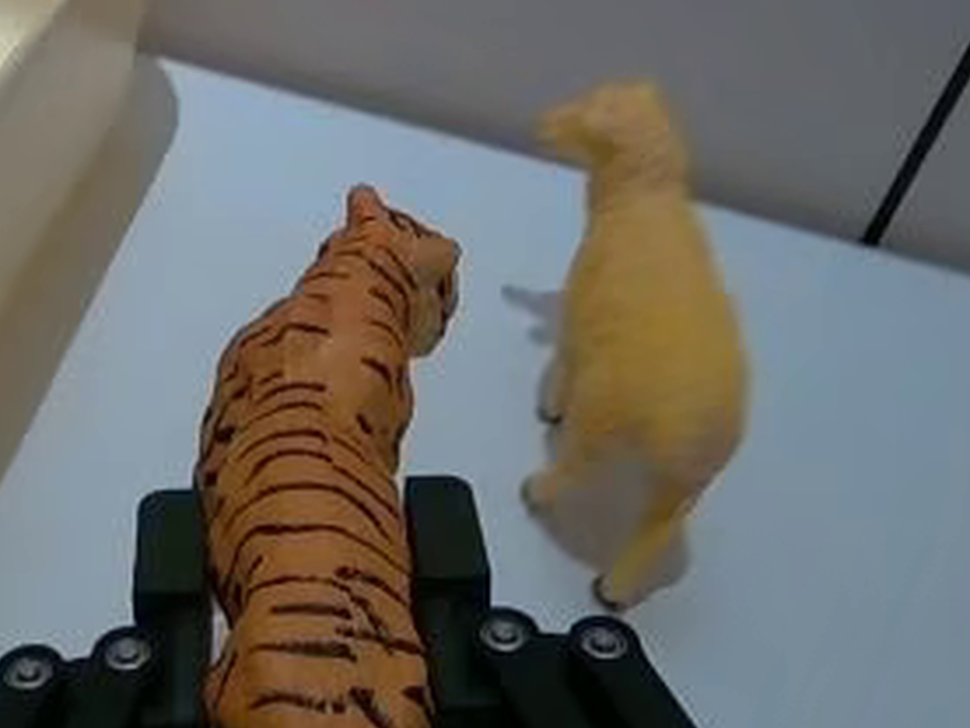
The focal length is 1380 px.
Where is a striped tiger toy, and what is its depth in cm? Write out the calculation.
Location: (313, 540)
Endpoints: (196, 496), (399, 508)
Span in the image = √((399 − 196)² + (508 − 496)²) = 203 px
Real span ≈ 2.4 cm
Distance = focal length × real span ÷ span in the image = 1380 × 2.4 ÷ 203 = 16.3 cm
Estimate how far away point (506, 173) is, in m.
0.365
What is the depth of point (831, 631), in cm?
27.7
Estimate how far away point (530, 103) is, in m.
0.379
